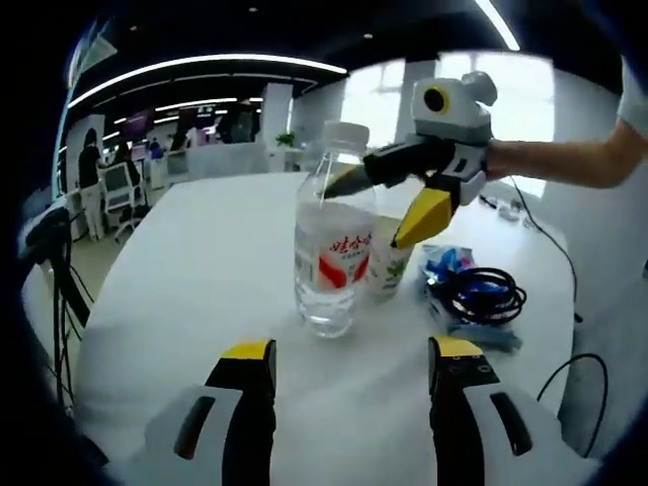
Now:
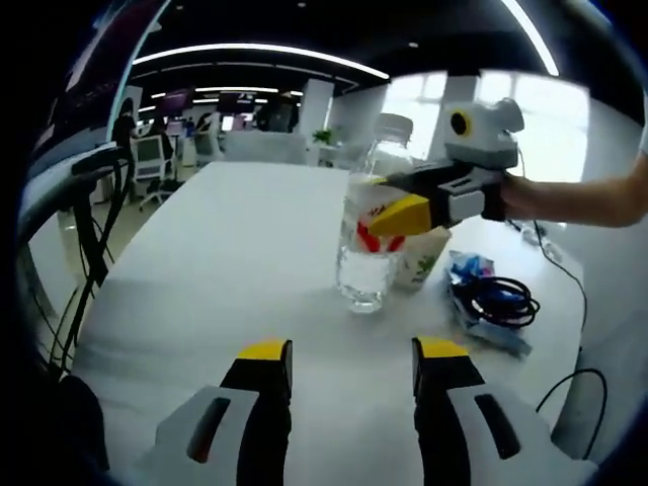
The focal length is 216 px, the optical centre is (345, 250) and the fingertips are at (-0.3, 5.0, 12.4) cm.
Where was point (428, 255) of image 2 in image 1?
[397, 260]
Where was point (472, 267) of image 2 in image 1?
[448, 262]
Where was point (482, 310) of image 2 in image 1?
[463, 309]
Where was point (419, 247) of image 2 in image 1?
[386, 253]
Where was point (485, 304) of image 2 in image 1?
[467, 301]
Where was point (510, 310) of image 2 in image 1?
[495, 304]
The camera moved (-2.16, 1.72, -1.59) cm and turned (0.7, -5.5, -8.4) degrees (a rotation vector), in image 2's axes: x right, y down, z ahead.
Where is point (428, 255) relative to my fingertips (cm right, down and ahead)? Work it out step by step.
Same point in image 1: (397, 260)
Lens distortion: small
Corrected for the turn = (397, 260) rotated by (-0.7, 5.5, 8.4) degrees = (417, 272)
Disparity in y = 272 − 255 = 17 px
Pixels from centre = 272 − 250 = 22 px
Depth = (focal length × move down − pixels from centre × move ahead) ÷ disparity = (216 × 1.72 − 22 × (-1.59)) ÷ 17 = (371.52 − (-34.98)) ÷ 17 = 406.5 ÷ 17 = 23.9 cm
Right of the camera ≈ 9.8 cm
Down from the camera ≈ 0.7 cm
Offset = (right, down, depth) − fingertips = (9.8, 0.7, 23.9) − (-0.3, 5.0, 12.4) = (10.1, -4.3, 11.5) cm
Would closing now pinch that exact spot? no
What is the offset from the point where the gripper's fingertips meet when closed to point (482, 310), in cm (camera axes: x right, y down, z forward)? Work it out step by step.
Same point in image 1: (463, 309)
Lens distortion: significant, but it mostly cancels in the depth
Corrected for the turn = (463, 309) rotated by (-0.7, 5.5, 8.4) degrees = (481, 335)
Disparity in y = 335 − 310 = 25 px
Pixels from centre = 335 − 250 = 85 px
Depth = (focal length × move down − pixels from centre × move ahead) ÷ disparity = (216 × 1.72 − 85 × (-1.59)) ÷ 25 = (371.52 − (-135.15)) ÷ 25 = 506.67 ÷ 25 = 20.3 cm
Right of the camera ≈ 15.6 cm
Down from the camera ≈ 6.9 cm
Offset = (right, down, depth) − fingertips = (15.6, 6.9, 20.3) − (-0.3, 5.0, 12.4) = (15.9, 1.9, 7.9) cm
Would closing now pinch that exact spot? no
